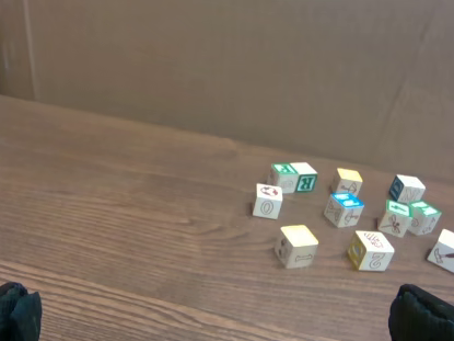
Which way does the wooden cube at (297, 247) travel if it's shoved inward, toward the photo's middle, left or right?
Options: left | right
-> left
Counting items across the picture from one side, which side, right or left, should you count from for the green-faced cube at (396, 219) to be counted after the wooden cube at (297, 247)?
Options: left | right
-> left
What sign is the green-faced cube at (396, 219)'s horizontal offset from centre if leftward counts as positive, negative or positive?
Options: positive | negative
-> negative
